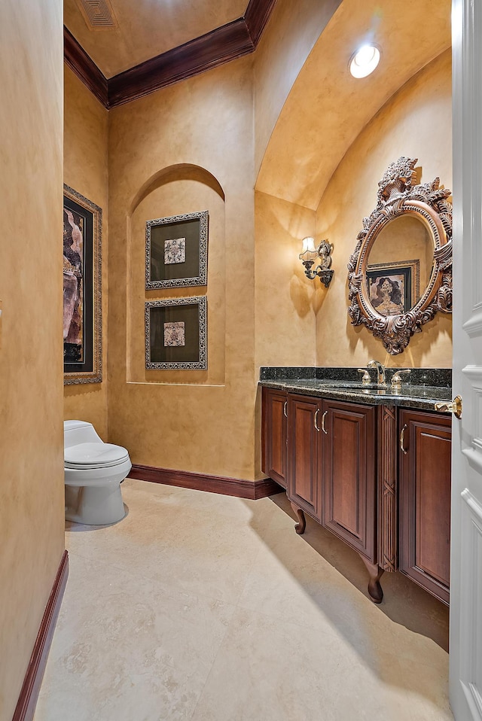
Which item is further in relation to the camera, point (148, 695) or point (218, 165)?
point (218, 165)

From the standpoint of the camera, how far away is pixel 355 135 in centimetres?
241

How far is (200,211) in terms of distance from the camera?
285 cm

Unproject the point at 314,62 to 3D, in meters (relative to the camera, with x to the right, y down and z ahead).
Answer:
(0.42, -1.71, 1.92)

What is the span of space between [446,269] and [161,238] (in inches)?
88.9

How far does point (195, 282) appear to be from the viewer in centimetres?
284

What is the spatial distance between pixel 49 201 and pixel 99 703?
1.75 meters

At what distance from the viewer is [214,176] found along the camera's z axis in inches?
108

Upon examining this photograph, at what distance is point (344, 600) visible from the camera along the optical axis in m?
1.46

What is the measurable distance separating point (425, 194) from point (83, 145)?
275cm

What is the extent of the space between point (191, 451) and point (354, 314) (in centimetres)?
169

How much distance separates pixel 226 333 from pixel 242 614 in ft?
6.01

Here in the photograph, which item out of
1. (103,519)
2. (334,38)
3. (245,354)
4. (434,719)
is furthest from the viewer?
(245,354)

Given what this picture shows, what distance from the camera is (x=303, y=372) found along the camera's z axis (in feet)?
9.16

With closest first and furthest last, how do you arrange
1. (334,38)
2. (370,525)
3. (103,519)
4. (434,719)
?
(434,719) → (370,525) → (334,38) → (103,519)

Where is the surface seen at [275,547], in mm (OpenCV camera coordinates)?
(195, 1062, 1900)

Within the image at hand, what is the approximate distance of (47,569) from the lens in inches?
50.7

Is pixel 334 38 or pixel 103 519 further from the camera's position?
pixel 103 519

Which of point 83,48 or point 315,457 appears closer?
point 315,457

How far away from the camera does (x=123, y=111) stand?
10.1ft

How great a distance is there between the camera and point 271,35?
234 cm

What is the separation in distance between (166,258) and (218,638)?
2657 millimetres

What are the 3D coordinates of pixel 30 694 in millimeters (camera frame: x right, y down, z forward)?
(-596, 945, 947)
